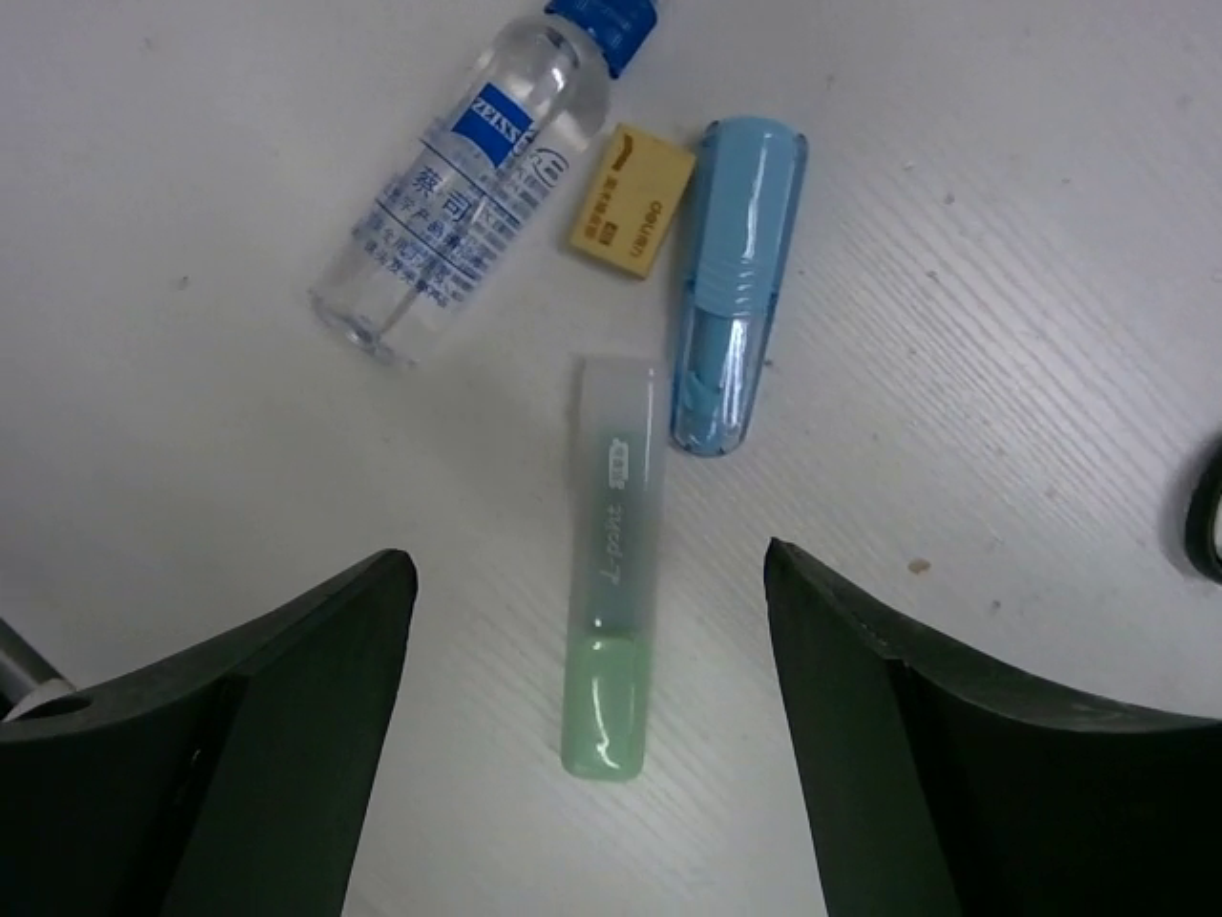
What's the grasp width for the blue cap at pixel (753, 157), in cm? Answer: 2cm
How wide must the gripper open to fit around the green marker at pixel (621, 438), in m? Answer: 0.02m
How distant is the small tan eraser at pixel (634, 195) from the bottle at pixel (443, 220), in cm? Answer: 5cm
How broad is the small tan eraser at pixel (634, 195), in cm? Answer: 2cm
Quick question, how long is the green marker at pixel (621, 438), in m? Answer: 0.12m
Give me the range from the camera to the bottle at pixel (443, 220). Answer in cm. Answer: 17cm
